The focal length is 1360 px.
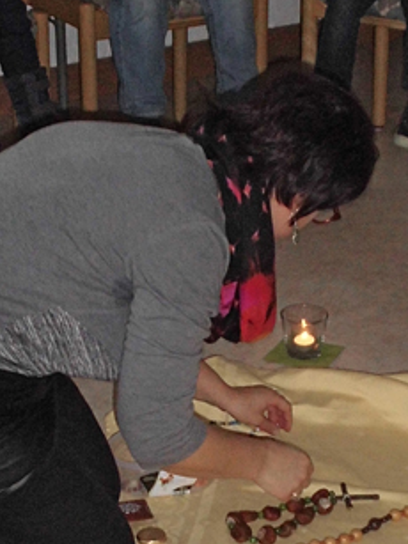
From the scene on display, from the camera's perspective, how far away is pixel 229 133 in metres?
1.74

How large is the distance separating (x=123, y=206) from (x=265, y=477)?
1.60 ft

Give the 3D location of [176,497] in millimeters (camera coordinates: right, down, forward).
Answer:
(-44, 354, 2125)

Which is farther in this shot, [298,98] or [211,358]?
[211,358]

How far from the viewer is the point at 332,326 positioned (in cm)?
278

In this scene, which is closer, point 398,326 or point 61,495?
point 61,495

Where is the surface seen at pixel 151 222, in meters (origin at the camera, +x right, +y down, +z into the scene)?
(-0.06, -0.06, 1.66)

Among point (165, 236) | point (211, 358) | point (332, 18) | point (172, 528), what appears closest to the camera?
point (165, 236)

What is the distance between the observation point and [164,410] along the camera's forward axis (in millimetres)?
1734

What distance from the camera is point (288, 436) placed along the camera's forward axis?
2.28 metres

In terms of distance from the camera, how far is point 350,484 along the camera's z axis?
215 cm

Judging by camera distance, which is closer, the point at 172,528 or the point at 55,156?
the point at 55,156

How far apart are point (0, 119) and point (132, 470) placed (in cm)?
208

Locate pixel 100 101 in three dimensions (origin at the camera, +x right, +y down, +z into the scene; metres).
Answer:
(-0.32, -0.53, 4.31)

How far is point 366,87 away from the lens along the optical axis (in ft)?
14.2

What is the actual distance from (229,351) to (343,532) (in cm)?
71

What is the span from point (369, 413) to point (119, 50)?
1.42 metres

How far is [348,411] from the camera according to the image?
2322mm

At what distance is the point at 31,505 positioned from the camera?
1874 millimetres

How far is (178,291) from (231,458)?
0.31 meters

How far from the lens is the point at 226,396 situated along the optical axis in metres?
2.11

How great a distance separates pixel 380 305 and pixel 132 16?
3.32 ft

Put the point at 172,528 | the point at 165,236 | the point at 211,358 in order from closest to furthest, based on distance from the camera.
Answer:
the point at 165,236 → the point at 172,528 → the point at 211,358
